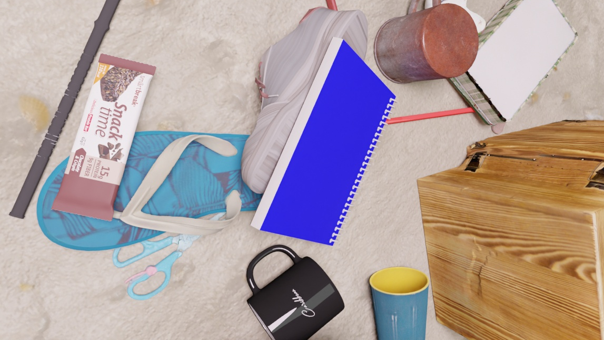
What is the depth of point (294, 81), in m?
0.500
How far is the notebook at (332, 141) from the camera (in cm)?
55.9
